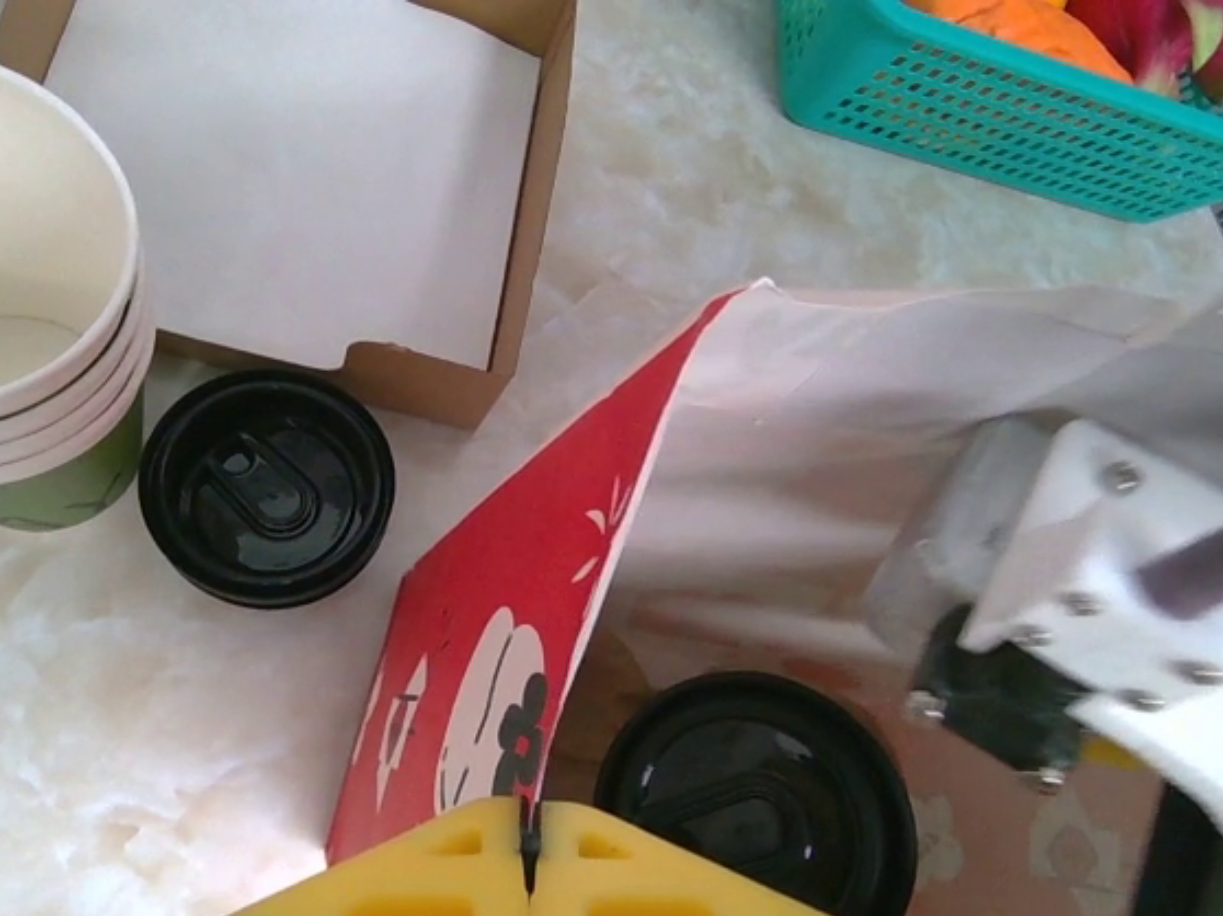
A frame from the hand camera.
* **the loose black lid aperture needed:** 9 cm
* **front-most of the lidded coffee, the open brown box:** the lidded coffee
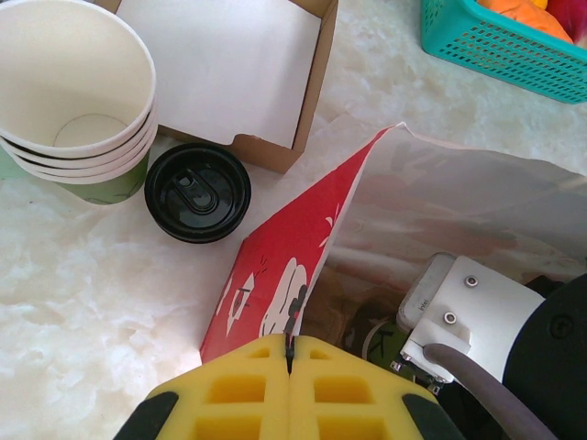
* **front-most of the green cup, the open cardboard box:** the green cup
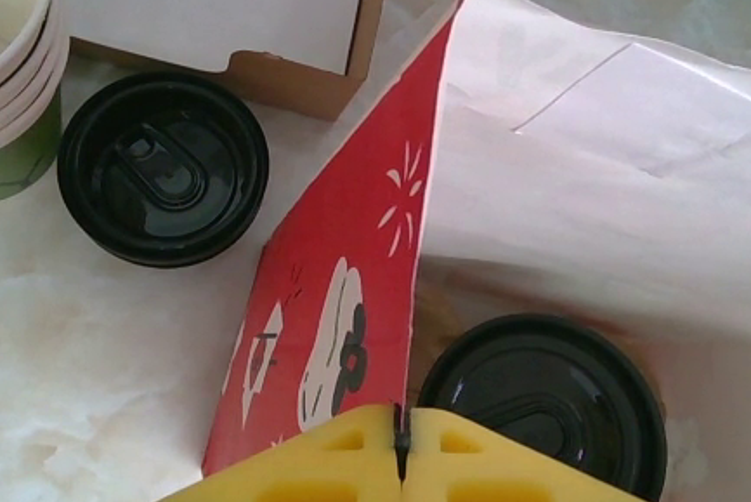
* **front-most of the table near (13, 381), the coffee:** the coffee
